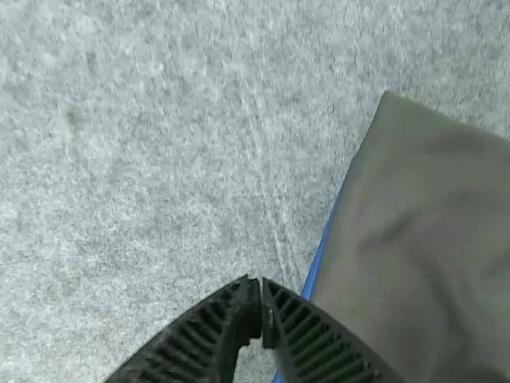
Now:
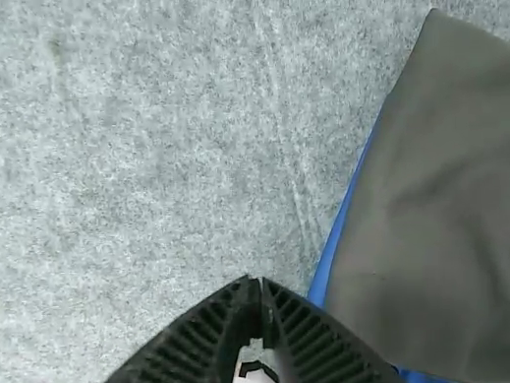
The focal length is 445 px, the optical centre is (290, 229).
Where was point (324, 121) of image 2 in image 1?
[301, 179]
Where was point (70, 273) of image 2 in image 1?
[69, 316]
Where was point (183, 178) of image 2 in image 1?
[177, 228]
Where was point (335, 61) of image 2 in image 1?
[309, 130]
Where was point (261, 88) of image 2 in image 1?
[247, 151]
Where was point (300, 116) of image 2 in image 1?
[280, 175]
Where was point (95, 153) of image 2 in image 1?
[100, 206]
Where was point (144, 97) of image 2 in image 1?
[146, 159]
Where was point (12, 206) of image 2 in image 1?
[20, 254]
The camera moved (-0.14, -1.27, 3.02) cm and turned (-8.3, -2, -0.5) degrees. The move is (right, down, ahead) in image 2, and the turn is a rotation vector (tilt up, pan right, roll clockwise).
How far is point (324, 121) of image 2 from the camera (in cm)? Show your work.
Match in image 1: (301, 179)
Lens distortion: small
Corrected for the turn = (301, 179) rotated by (8.3, 2, 0.5) degrees = (318, 112)
Parallax in y = 112 - 121 = -9 px, too small to triangulate
Depth by eye ≈ 22.5 cm
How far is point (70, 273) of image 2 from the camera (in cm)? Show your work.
Match in image 1: (69, 316)
Lens distortion: small
Corrected for the turn = (69, 316) rotated by (8.3, 2, 0.5) degrees = (91, 248)
Parallax in y = 248 - 273 = -25 px
Pixels from centre = 248 - 229 = 19 px
Depth = (focal length * move down - pixels from centre * move ahead) / parallax = (445 * (-1.27) - 19 * 3.02) / (-25) = (-565.15 - 57.38) / (-25) = -622.53 / (-25) = 24.9 cm
